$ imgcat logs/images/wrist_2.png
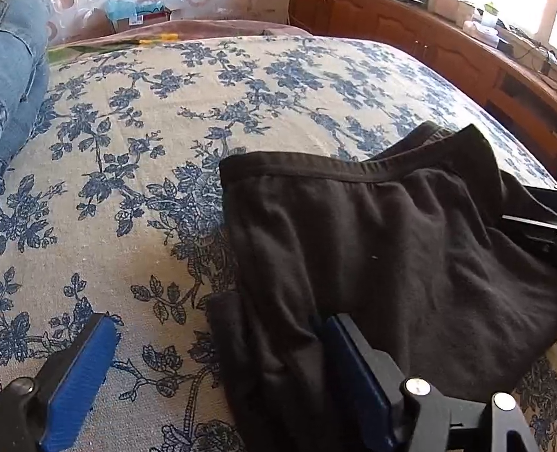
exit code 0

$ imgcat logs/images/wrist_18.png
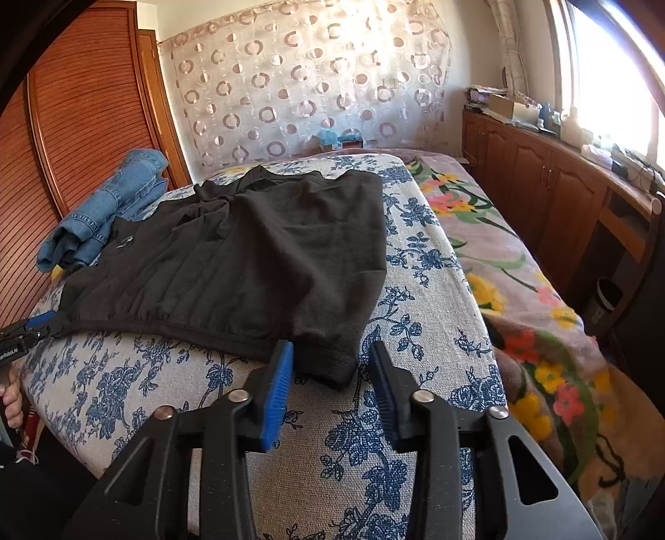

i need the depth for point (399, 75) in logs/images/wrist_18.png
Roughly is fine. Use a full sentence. Seen from the camera, point (399, 75) in logs/images/wrist_18.png lies at a depth of 149 cm.
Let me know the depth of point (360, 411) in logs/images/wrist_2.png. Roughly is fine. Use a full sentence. Point (360, 411) in logs/images/wrist_2.png sits 8 cm from the camera.
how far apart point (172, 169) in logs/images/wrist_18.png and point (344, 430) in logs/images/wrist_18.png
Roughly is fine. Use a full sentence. Going straight from point (172, 169) in logs/images/wrist_18.png to point (344, 430) in logs/images/wrist_18.png covers 159 cm.
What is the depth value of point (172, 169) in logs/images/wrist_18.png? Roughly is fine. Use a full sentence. The camera sees point (172, 169) in logs/images/wrist_18.png at a depth of 119 cm.
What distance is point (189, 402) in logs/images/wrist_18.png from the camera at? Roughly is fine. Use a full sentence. The range from the camera to point (189, 402) in logs/images/wrist_18.png is 18 cm.
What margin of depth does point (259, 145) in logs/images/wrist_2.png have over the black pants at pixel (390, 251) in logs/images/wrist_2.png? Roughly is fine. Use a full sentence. From the viewpoint, point (259, 145) in logs/images/wrist_2.png is farther than the black pants at pixel (390, 251) in logs/images/wrist_2.png by approximately 7 cm.
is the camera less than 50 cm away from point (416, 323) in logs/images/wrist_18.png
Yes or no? Yes.
